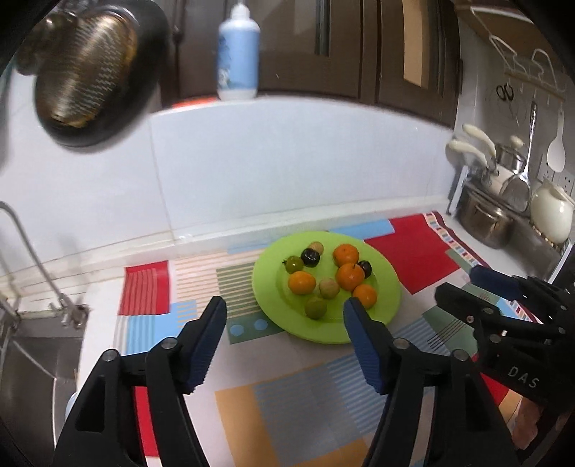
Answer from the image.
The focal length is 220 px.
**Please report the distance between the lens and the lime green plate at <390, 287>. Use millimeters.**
292mm.

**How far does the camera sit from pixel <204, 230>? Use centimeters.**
Pixel <204, 230> sits about 34.2cm away.

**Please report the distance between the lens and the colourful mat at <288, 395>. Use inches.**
Somewhere near 7.5in.

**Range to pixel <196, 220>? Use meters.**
The camera is 0.329m from pixel <196, 220>.

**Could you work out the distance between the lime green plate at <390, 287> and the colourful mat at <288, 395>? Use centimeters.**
Roughly 20.5cm in a straight line.

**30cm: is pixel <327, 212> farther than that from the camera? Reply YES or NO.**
YES

